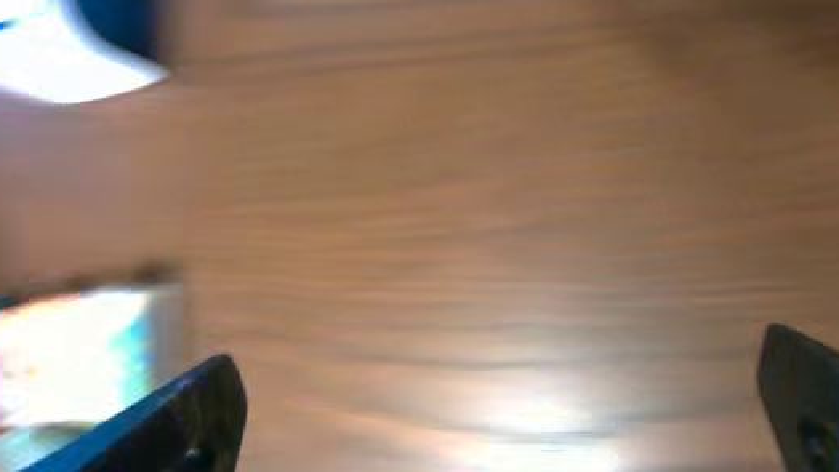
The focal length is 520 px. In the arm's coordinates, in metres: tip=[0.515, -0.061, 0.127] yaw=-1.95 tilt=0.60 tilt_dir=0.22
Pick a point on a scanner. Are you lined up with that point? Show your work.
Scanner: at (44, 7)
Going straight down, the gripper lands at: (603, 295)
Gap right in the picture ≈ -0.274 m
Gap up in the picture ≈ 0.142 m
Picture right, in the arm's axes = (cos(yaw), sin(yaw)) = (cos(-1.95), sin(-1.95)) = (-0.370, -0.929)
Picture up, in the arm's axes = (-sin(yaw), cos(yaw)) = (0.929, -0.370)
Move = gap right × picture right + gap up × picture up = -0.274 × (-0.370, -0.929) + 0.142 × (0.929, -0.370) = (0.233, 0.202) m
Target = tip + move = (0.515, -0.061) + (0.233, 0.202) = (0.748, 0.141) m
Distance to move = √(0.233² + 0.202²) = 0.308 m
Lined up (within 0.02 m)? 0.308 ≥ 0.02, so no
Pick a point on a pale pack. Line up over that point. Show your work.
Pale pack: at (66, 359)
Going straight down, the gripper lands at: (603, 295)
Gap right in the picture ≈ -0.331 m
Gap up in the picture ≈ -0.055 m
Picture right, in the arm's axes = (cos(yaw), sin(yaw)) = (cos(-1.95), sin(-1.95)) = (-0.370, -0.929)
Picture up, in the arm's axes = (-sin(yaw), cos(yaw)) = (0.929, -0.370)
Move = gap right × picture right + gap up × picture up = -0.331 × (-0.370, -0.929) + (-0.055) × (0.929, -0.370) = (0.071, 0.328) m
Target = tip + move = (0.515, -0.061) + (0.071, 0.328) = (0.586, 0.267) m
Distance to move = √(0.071² + 0.328²) = 0.336 m
Lined up before moving (within 0.02 m)? 0.336 ≥ 0.02, so no
